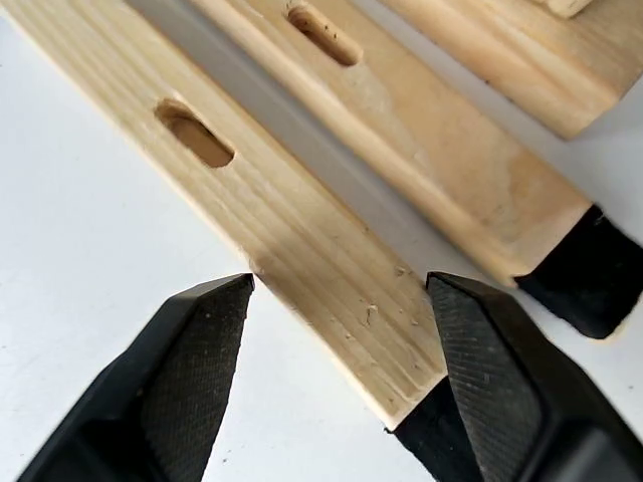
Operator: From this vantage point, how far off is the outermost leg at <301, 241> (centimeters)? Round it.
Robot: Around 10 centimeters
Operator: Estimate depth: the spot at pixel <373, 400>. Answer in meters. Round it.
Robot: Around 0.09 meters
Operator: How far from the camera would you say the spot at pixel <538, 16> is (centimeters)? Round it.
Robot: Around 10 centimeters
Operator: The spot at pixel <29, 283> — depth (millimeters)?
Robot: Around 116 millimeters
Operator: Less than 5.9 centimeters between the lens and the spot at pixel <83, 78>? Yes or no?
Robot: No
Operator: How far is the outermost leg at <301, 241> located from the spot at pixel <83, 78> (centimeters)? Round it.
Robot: Around 10 centimeters
